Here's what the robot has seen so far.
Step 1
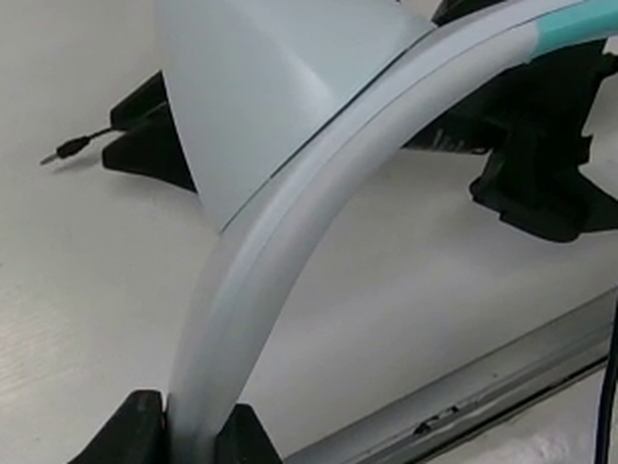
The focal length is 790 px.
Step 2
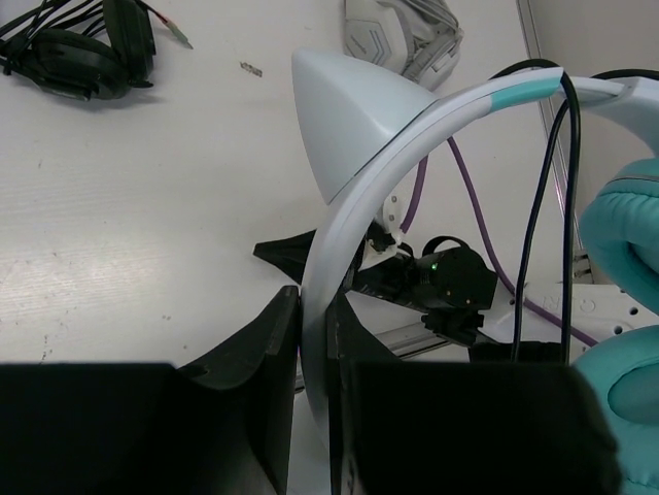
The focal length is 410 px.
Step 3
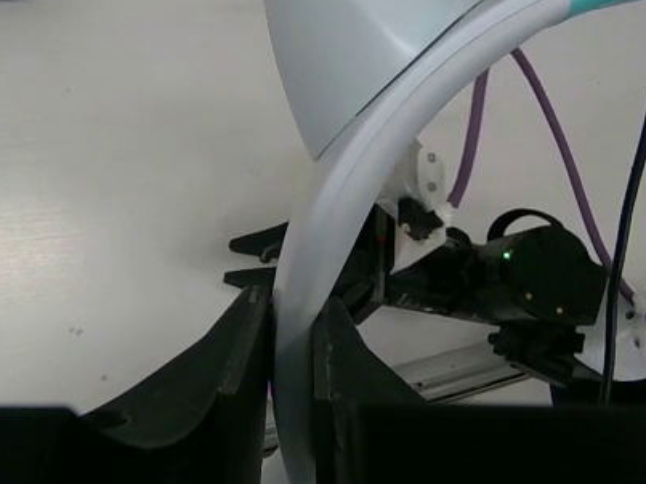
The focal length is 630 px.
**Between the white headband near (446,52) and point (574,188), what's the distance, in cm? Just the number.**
58.9

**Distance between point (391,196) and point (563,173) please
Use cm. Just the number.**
37.4

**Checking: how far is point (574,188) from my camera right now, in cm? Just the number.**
65.2

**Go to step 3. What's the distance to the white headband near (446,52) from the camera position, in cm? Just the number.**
11.4

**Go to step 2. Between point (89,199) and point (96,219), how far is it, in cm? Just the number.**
2.3

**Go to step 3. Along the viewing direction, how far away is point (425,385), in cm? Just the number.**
57.1

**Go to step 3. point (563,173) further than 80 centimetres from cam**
no

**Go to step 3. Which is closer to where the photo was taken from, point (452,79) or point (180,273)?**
point (452,79)

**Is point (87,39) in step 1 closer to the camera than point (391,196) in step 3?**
no

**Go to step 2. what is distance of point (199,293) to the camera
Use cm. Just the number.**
48.0

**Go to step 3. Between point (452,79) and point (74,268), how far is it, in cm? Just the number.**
40.3

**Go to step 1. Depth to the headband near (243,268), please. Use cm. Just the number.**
11.9

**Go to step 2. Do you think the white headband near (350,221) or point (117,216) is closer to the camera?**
white headband near (350,221)

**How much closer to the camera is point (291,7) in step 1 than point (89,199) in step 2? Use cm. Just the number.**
31.5

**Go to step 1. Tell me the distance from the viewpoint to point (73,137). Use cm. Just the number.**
48.6

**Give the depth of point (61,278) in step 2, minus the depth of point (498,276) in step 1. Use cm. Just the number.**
-12.3

